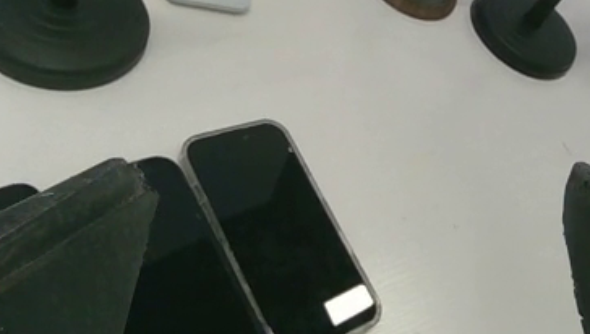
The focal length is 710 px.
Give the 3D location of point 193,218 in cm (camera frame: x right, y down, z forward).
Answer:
(-5.7, 2.8, 42.0)

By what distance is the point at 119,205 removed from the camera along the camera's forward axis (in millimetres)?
139

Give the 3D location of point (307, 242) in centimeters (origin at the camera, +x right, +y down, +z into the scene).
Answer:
(0.9, 4.5, 43.8)

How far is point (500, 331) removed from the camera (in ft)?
1.51

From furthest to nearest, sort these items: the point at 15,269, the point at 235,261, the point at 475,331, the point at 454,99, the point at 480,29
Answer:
the point at 480,29
the point at 454,99
the point at 475,331
the point at 235,261
the point at 15,269

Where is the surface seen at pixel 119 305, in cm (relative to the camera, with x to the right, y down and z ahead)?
(-3.3, 2.6, 14.0)

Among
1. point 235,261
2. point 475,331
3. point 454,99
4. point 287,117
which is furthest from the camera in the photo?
point 454,99

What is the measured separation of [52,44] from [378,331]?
0.869 feet

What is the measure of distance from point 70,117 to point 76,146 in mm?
21

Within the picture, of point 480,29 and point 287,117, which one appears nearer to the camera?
point 287,117

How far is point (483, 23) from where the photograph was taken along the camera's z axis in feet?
2.05

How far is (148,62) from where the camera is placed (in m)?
0.48

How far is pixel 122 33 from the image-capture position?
1.545ft

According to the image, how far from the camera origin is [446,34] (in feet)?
2.01

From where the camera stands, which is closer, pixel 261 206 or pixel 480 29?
pixel 261 206

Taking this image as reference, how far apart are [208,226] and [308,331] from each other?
0.08m

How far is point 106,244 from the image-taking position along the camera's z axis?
133 mm

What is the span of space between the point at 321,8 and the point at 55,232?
0.48 m

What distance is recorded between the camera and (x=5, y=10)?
445 millimetres

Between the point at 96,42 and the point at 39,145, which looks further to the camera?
the point at 96,42

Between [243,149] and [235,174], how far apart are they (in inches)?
0.80

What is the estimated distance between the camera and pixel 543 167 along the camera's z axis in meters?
0.56

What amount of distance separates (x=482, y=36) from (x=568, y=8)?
0.15 meters
